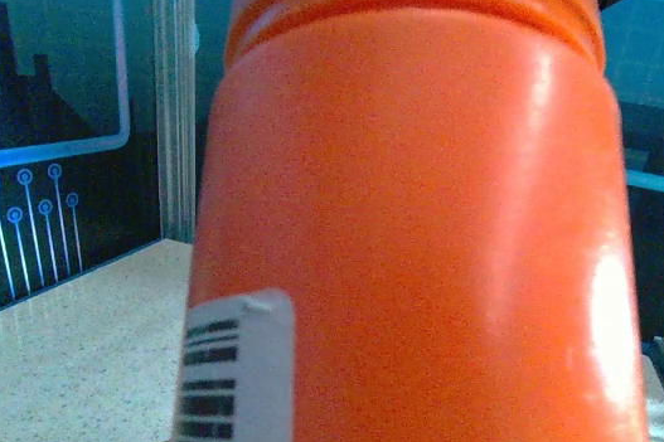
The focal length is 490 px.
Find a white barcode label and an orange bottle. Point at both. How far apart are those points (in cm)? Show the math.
White barcode label: pixel (231, 441), depth ≈ 4.9 cm
Orange bottle: pixel (413, 268), depth ≈ 4.7 cm
Offset in the image plane ≈ 2.5 cm
Depth offset = 4.9 − 4.7 = 0.2 cm
Straight-line distance = √(offset in the image plane² + depth offset²) = √(2.5² + 0.2²) = 2.5 cm
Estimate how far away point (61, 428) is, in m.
0.377
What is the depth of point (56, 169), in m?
0.563
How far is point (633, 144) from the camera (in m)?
0.596
